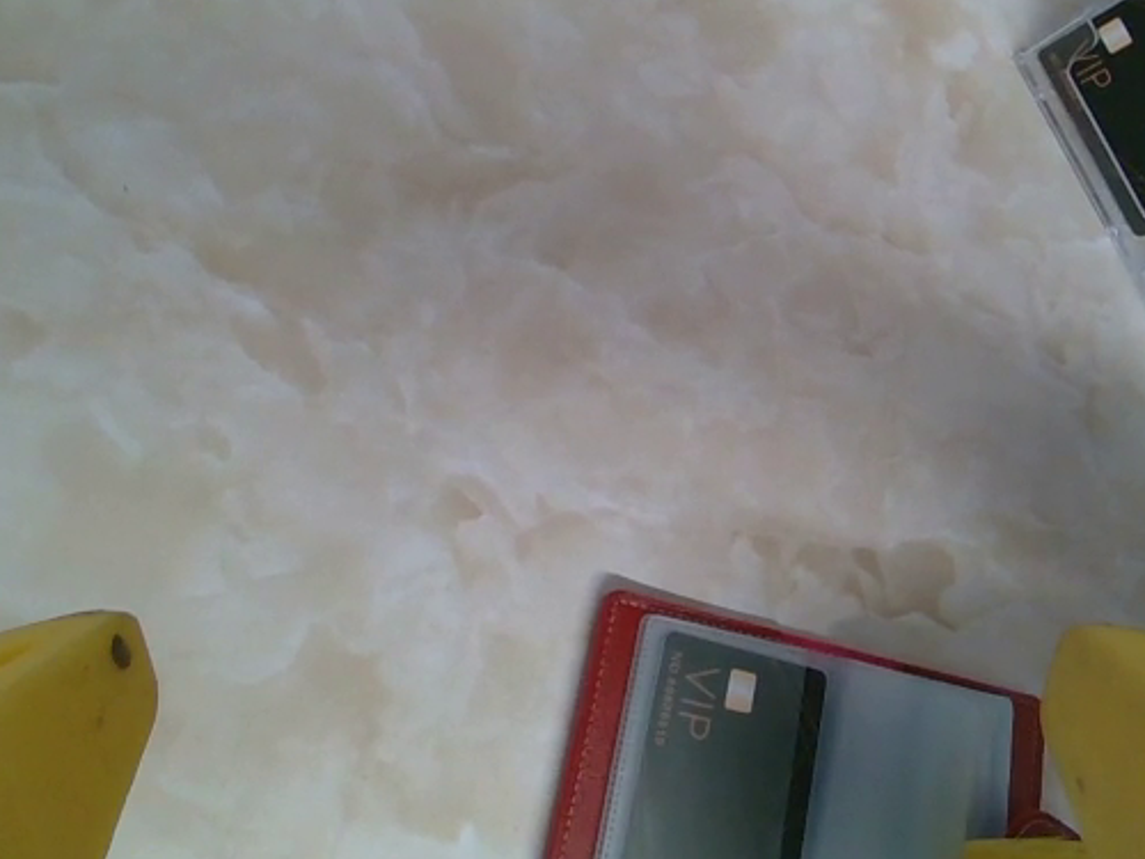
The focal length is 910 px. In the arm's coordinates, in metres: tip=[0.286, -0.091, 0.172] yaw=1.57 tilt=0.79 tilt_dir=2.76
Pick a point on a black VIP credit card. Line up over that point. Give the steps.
Black VIP credit card: at (722, 798)
Where the gripper would land: (381, 611)
Error right in the image ≈ 0.095 m
Error up in the image ≈ -0.050 m
Image right, in the arm's axes = (cos(yaw), sin(yaw)) = (cos(1.57), sin(1.57)) = (0.001, 1.000)
Image up, in the arm's axes = (-sin(yaw), cos(yaw)) = (-1.000, 0.001)
Move = error right × image right + error up × image up = 0.095 × (0.001, 1.000) + (-0.050) × (-1.000, 0.001) = (0.050, 0.095) m
New position = tip + move = (0.286, -0.091) + (0.050, 0.095) = (0.336, 0.004) m
Length of the move = √(0.050² + 0.095²) = 0.107 m
Lined up before moving (within 0.02 m)? 0.107 ≥ 0.02, so no
